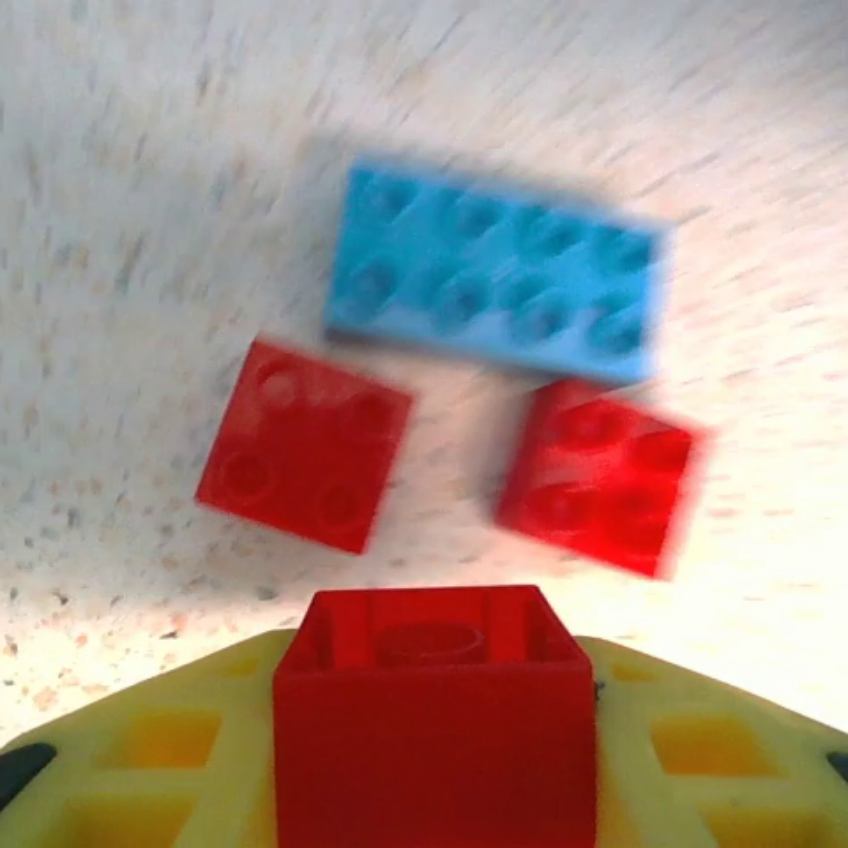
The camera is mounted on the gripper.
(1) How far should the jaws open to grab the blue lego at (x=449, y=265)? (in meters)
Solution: about 0.032 meters
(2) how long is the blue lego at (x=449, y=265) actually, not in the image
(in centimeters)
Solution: about 6.3 centimeters
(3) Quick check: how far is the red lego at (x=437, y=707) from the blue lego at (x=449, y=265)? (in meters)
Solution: about 0.085 meters
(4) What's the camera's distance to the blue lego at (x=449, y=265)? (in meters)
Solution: about 0.127 meters
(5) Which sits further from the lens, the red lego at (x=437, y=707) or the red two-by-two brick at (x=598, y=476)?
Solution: the red two-by-two brick
